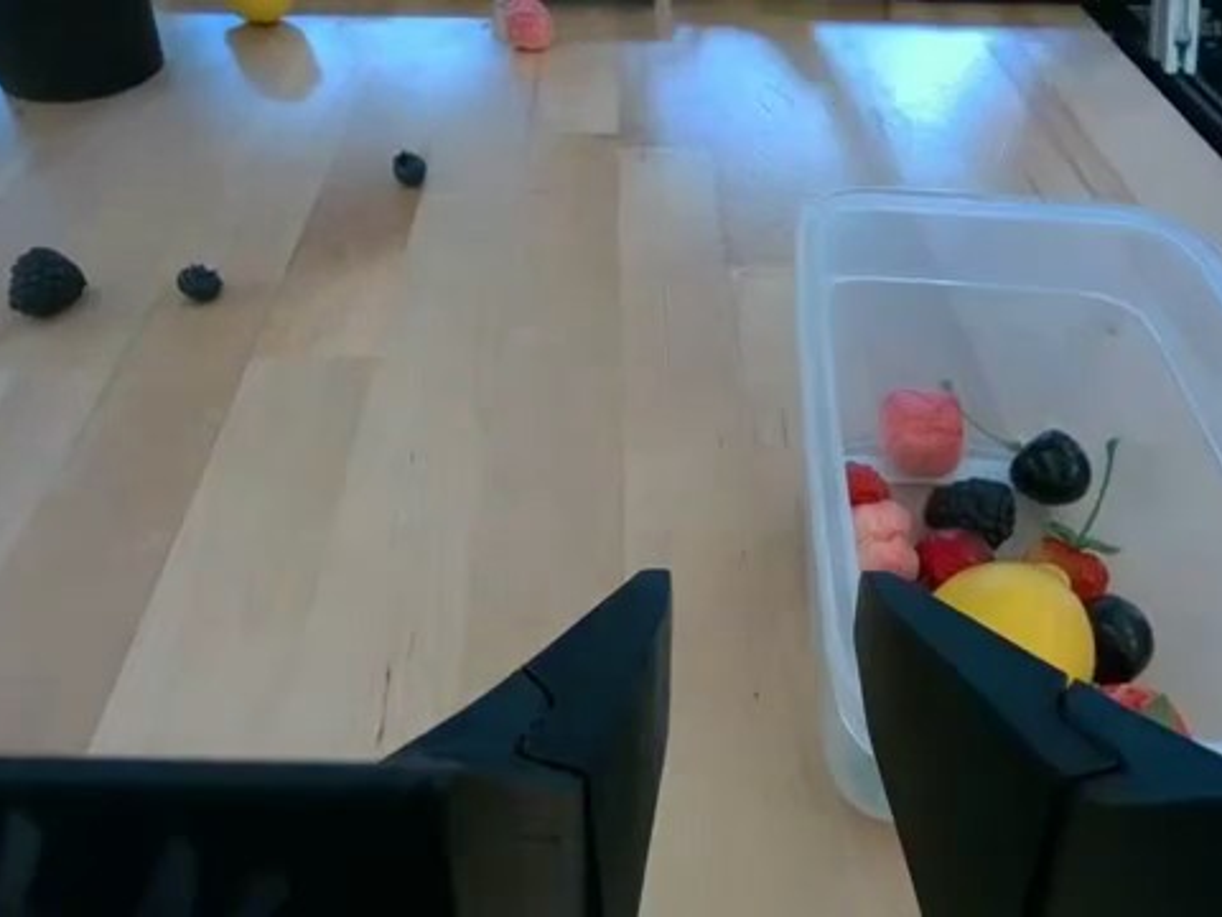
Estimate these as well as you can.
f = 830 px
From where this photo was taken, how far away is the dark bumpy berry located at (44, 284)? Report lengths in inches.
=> approximately 12.8 inches
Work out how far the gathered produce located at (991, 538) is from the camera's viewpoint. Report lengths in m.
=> approximately 0.270 metres
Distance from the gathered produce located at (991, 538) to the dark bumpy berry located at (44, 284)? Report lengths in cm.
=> approximately 37.3 centimetres
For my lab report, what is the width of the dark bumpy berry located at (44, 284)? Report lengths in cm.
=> approximately 2.7 centimetres
